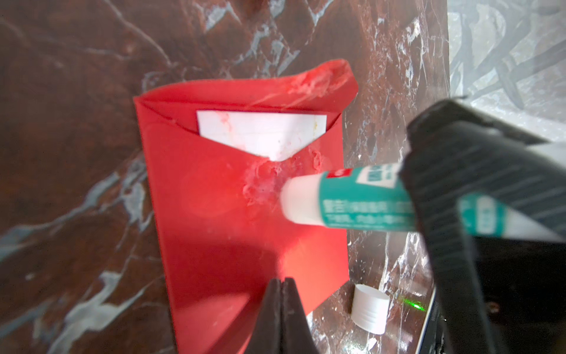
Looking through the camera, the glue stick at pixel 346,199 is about 7.2cm away.
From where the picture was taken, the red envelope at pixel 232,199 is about 7.9cm away.
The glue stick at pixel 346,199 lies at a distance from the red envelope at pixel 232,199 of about 4.4cm.
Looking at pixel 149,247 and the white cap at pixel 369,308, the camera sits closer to pixel 149,247.
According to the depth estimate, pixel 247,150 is 8.3cm from the camera.
